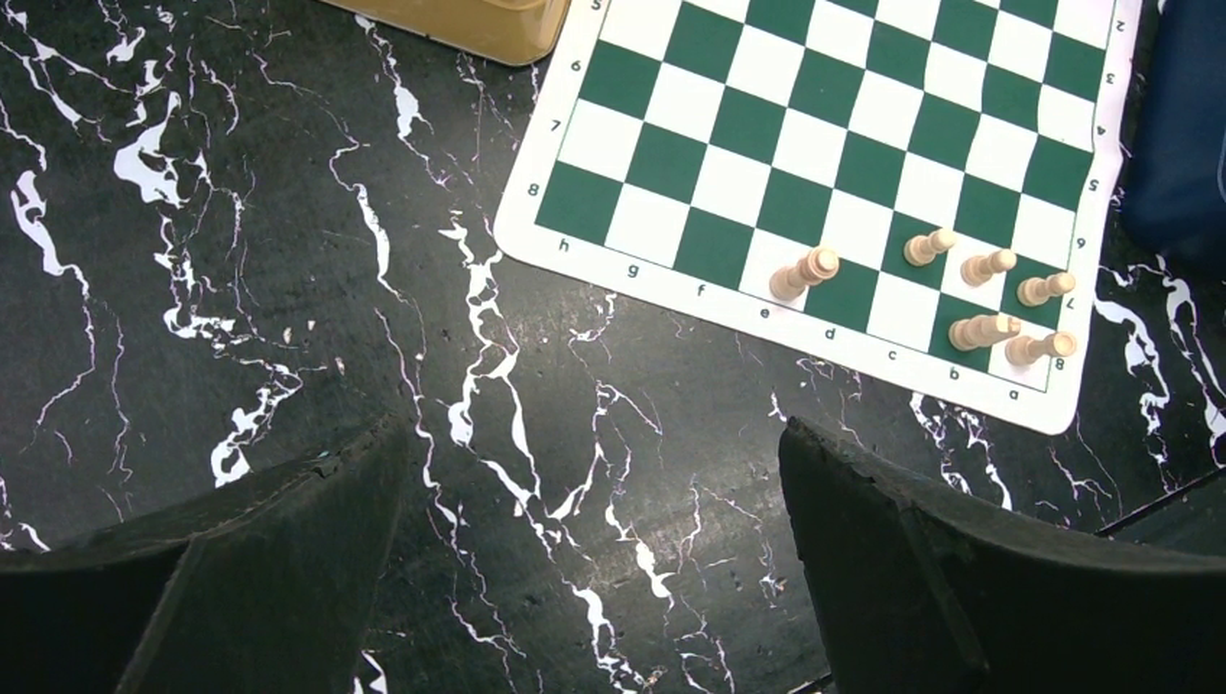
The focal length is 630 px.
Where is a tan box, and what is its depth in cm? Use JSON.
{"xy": [503, 29], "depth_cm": 29.9}
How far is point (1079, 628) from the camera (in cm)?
5.6
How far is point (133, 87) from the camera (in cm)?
30.1
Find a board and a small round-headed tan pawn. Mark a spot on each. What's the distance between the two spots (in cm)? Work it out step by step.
Board: at (759, 129), depth ≈ 34.2 cm
Small round-headed tan pawn: at (993, 263), depth ≈ 32.7 cm
Offset in the image plane ≈ 14.2 cm
Depth offset = 34.2 - 32.7 = 1.5 cm
Distance = √(offset in the image plane² + depth offset²) = √(14.2² + 1.5²) = 14.3 cm
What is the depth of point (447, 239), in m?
0.312
